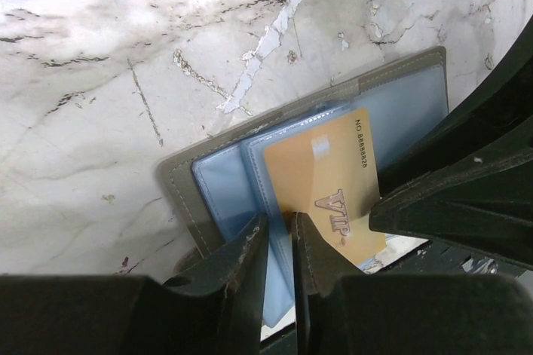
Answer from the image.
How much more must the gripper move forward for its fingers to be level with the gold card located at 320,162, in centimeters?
1.9
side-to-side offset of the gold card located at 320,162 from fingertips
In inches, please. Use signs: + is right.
0.7
